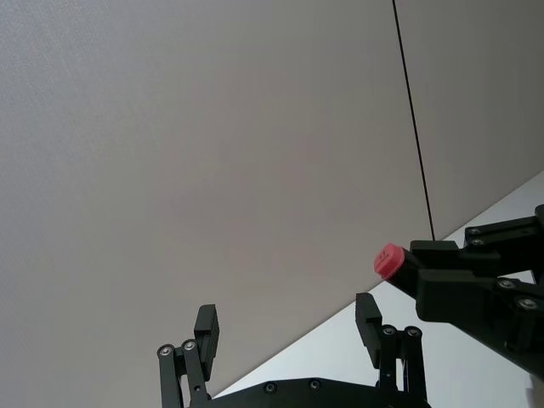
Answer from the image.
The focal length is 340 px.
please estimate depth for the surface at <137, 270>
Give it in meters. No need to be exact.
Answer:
0.30m
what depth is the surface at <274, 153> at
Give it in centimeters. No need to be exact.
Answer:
35cm
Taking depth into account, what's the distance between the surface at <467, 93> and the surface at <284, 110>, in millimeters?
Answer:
308mm
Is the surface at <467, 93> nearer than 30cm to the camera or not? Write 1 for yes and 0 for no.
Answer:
0
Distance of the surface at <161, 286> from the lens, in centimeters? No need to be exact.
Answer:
32cm
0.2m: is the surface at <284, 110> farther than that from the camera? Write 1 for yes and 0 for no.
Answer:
1
